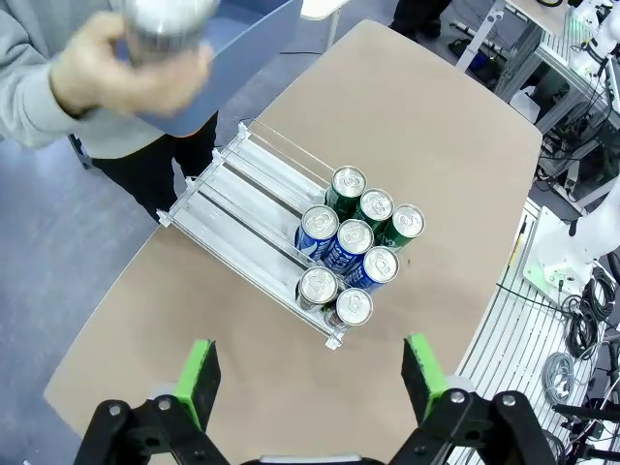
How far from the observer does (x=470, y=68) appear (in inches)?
81.32

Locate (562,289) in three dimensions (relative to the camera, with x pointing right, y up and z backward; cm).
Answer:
(67.7, -14.7, -76.4)

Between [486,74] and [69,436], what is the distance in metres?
3.19

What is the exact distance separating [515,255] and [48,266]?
188.4cm

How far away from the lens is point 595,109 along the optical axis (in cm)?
190.2

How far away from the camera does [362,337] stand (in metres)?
0.58

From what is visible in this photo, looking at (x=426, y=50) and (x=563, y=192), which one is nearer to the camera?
(x=426, y=50)

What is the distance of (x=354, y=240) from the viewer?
1.562 feet

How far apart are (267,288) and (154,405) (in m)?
0.48

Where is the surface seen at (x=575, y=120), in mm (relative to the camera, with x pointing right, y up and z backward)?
(1721, 743, -1720)

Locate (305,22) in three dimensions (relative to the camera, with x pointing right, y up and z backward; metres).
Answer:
(-0.042, 1.431, -2.059)

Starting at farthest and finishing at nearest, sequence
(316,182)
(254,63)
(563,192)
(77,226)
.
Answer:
1. (563,192)
2. (77,226)
3. (316,182)
4. (254,63)

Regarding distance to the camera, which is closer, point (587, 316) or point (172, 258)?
point (172, 258)

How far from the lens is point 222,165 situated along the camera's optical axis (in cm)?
63.7

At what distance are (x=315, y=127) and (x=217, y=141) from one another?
1122mm

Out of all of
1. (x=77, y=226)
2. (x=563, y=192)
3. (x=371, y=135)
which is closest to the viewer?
(x=371, y=135)

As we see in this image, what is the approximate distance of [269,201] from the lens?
625 millimetres

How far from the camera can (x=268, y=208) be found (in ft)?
2.04

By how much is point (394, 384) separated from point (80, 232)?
154.4 centimetres

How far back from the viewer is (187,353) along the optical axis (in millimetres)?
532

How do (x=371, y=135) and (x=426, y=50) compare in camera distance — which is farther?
(x=426, y=50)

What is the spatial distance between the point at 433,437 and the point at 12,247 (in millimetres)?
2025

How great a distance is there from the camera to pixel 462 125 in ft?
2.48
